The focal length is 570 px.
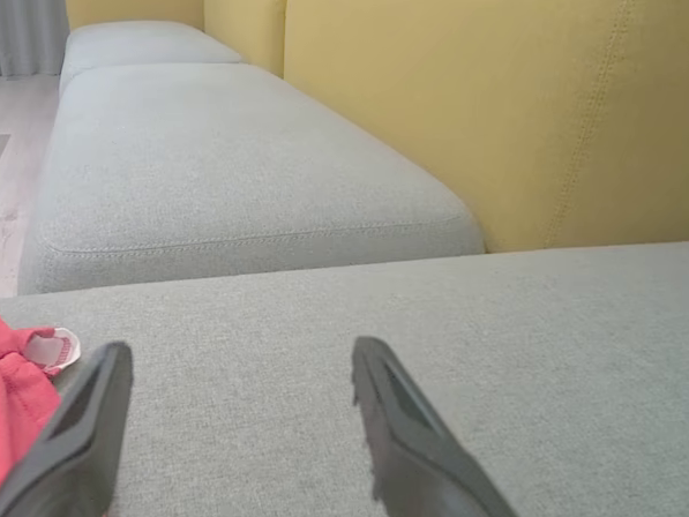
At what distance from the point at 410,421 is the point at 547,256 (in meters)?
0.494

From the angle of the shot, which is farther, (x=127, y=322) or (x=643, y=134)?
(x=643, y=134)

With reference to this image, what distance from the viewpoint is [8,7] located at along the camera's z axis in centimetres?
302.0

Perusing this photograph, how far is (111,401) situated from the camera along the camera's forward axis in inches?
3.34

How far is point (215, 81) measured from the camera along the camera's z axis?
1.221 meters

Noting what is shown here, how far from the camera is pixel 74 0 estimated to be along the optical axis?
248.4 centimetres

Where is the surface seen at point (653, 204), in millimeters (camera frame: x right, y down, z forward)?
(356, -60, 735)

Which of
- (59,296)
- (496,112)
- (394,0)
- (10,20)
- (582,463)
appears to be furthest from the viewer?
(10,20)

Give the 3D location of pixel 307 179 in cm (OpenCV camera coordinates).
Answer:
(-4.8, -9.8, 72.3)

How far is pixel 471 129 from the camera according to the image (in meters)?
0.828

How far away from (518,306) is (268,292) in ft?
0.600

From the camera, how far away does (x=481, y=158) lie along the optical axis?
31.78 inches

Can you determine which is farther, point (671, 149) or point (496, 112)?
point (496, 112)

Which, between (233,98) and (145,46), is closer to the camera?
(233,98)

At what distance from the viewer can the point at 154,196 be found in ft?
2.115

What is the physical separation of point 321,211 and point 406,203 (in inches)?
4.47

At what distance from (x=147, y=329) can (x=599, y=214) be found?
56.1cm

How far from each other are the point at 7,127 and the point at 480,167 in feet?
6.889

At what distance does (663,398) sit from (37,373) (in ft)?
1.146

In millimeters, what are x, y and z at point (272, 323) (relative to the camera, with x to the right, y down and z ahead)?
(-49, 45, 388)

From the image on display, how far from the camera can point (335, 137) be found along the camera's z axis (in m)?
0.886

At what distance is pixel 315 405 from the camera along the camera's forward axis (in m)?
0.311

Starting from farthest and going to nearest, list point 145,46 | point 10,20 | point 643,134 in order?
point 10,20 → point 145,46 → point 643,134
